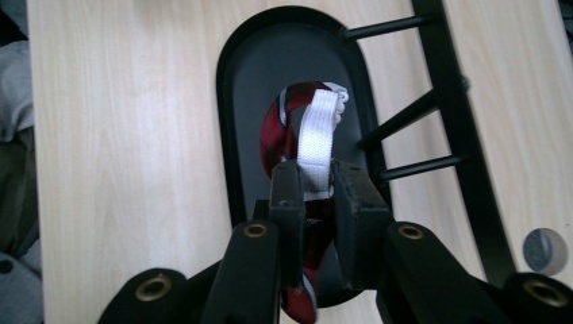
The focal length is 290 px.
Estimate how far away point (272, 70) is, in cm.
32.2
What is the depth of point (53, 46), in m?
0.32
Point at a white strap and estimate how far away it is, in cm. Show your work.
Location: (320, 118)
Edge pixels: (299, 138), (332, 144)
Apparent size = √((332 − 299)² + (144 − 138)²) = 34 px
True size ≈ 1.2 cm
Depth = focal length × true size ÷ apparent size = 290 × 1.2 ÷ 34 = 10.2 cm
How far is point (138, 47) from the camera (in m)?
0.32
